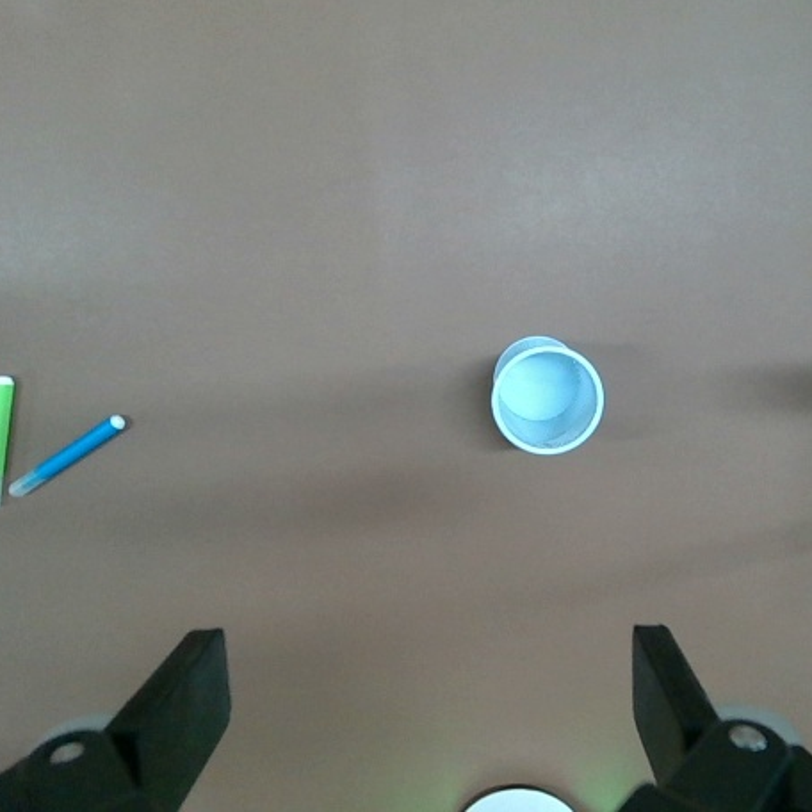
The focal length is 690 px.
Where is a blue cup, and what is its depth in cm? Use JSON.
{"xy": [549, 397], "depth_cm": 64.7}
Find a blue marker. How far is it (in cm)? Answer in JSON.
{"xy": [102, 433], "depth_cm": 65.5}
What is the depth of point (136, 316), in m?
0.647
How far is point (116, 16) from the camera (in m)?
0.605
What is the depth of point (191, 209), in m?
0.631
